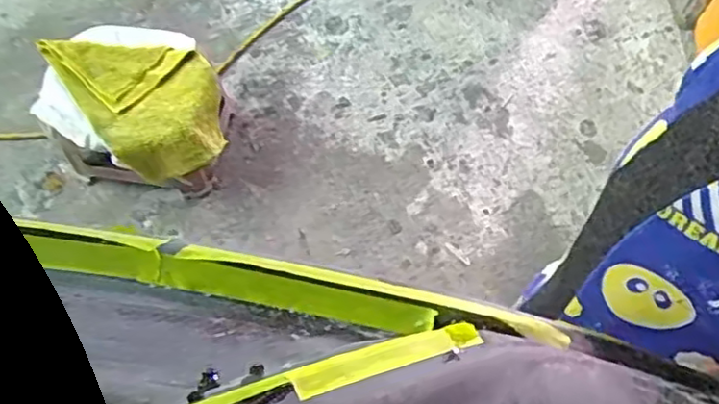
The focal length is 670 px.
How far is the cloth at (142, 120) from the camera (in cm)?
117.0
